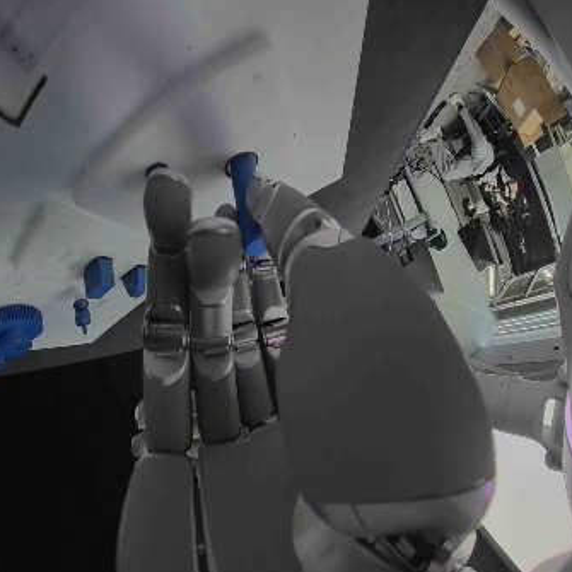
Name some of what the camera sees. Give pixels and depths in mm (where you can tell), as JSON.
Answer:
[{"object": "slim blue peg", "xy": [246, 205], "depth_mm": 112}, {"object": "gear", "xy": [11, 328]}, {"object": "board", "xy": [116, 77]}]

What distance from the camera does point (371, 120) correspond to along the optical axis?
163mm

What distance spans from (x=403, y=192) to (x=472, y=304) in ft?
5.889

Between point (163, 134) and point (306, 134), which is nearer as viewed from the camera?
point (163, 134)

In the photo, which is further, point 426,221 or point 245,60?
point 426,221

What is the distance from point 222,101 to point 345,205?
26.4 centimetres

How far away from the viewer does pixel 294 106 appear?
0.117 metres

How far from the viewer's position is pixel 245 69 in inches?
3.22

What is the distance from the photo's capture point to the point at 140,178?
4.01 inches

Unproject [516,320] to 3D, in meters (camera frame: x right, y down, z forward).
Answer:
(3.367, 0.428, 2.265)

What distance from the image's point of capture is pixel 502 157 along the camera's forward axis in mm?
1546

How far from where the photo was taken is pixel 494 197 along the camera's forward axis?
69.12 inches

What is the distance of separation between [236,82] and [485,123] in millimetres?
3019

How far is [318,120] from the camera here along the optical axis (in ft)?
0.446

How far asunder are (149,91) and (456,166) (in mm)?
2725

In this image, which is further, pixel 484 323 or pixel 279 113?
pixel 484 323

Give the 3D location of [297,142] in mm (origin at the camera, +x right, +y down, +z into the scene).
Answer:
(7, -80, 147)

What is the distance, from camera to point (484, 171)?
1783 millimetres
